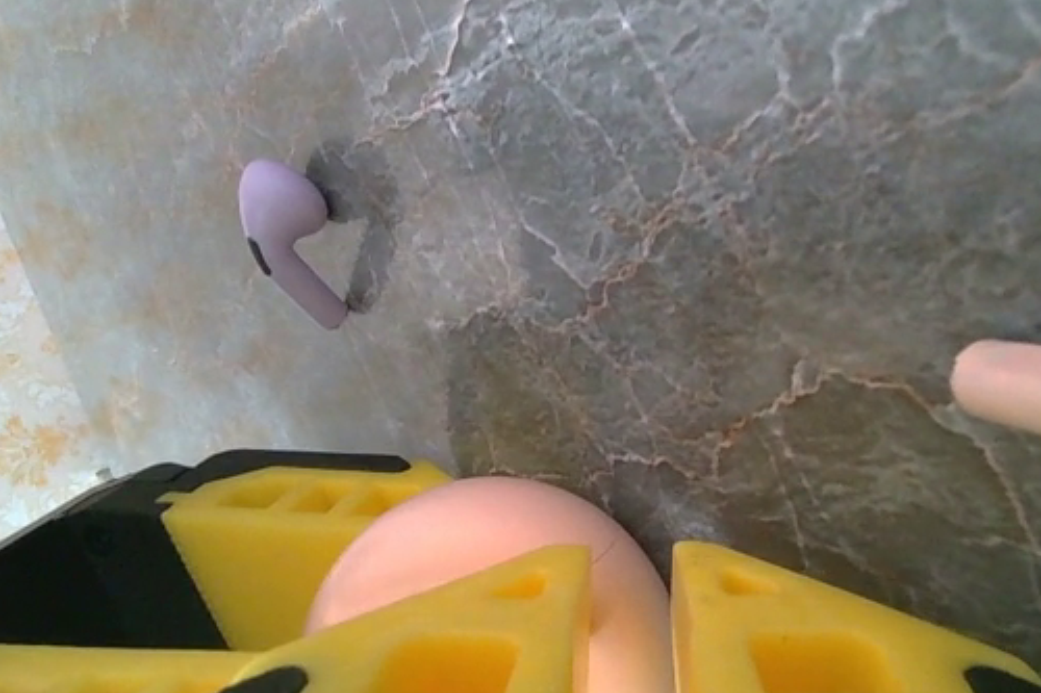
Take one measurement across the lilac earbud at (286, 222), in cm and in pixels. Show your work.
Physical size ≈ 2.6 cm
Endpoints: (275, 163), (302, 307)
Size in the image = sqrt((302 - 275)^2 + (307 - 163)^2) = 147 px
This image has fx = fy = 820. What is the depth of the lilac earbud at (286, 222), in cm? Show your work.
Distance = focal length * physical size / size in the image = 820 * 2.6 / 147 = 14.5 cm
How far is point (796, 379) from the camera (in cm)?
8.0
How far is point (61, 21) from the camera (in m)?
0.232
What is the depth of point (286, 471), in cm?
13.6
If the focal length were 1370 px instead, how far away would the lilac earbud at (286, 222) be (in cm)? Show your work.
Distance = focal length * physical size / size in the image = 1370 * 2.6 / 147 = 24.2 cm
